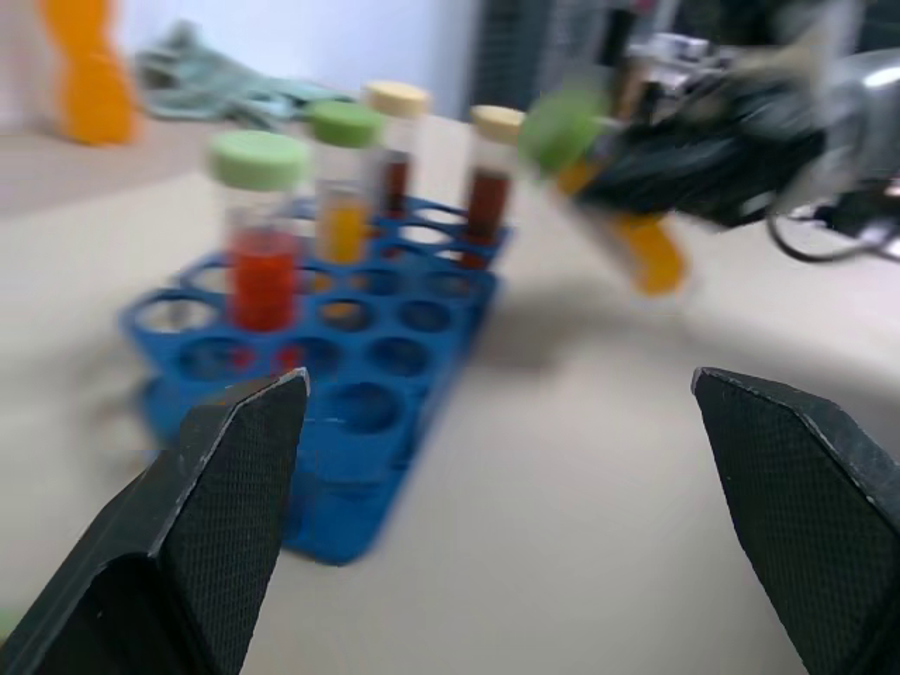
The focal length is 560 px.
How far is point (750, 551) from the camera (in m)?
0.084
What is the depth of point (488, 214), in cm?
33.1
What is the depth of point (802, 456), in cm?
7.1
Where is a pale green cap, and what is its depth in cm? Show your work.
Position in the image: (248, 161)
Edge pixels: (208, 161), (310, 161)
Size in pixels = 310 − 208 = 102 px
True size ≈ 3.5 cm
Depth = focal length × true size / size in pixels = 560 × 3.5 / 102 = 19.2 cm
